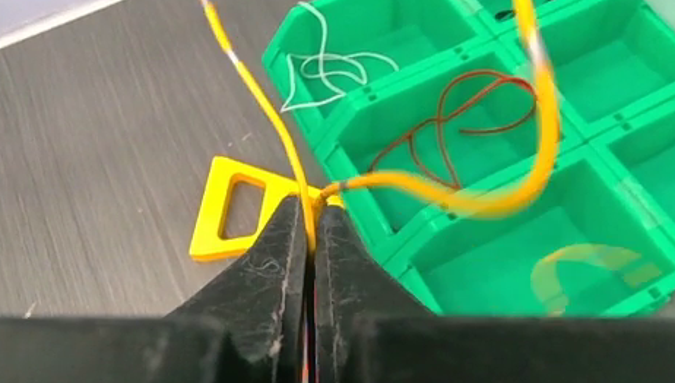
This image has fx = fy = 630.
Q1. Is it the case that the surface at 571,133 is closer to the camera than the surface at 453,43? Write 1 for yes and 0 for no.
A1. 1

Q2. Not the pixel distance, the real one: how far is the surface at 411,67 from the surface at 132,284, in mm? Tell me briefly.
A2. The distance is about 299 mm.

Q3. I'd like to know which is nearer the camera: the surface at 132,284 or the surface at 197,35. Tell me briefly.
A3. It's the surface at 132,284.

Q4. the surface at 411,67 further than 1000 mm from cam
Write 1 for yes and 0 for no.
A4. 0

